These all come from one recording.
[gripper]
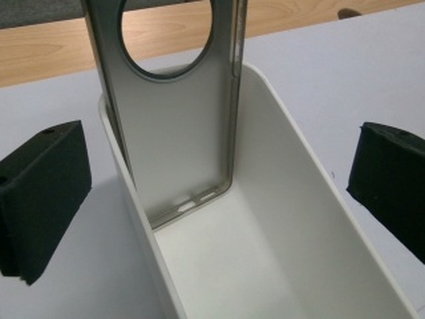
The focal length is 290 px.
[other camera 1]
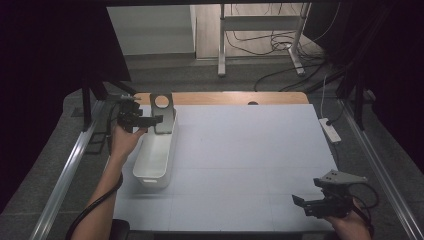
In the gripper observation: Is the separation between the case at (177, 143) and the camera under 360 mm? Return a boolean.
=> True
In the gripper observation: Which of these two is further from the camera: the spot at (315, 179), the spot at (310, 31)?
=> The spot at (310, 31).
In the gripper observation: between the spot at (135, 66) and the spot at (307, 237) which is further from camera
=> The spot at (307, 237).
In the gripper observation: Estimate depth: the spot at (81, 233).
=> 198 mm.
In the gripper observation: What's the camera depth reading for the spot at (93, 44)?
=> 121 mm.
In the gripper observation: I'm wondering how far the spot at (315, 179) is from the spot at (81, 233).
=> 158 mm.
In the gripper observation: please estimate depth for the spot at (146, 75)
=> 143 mm.
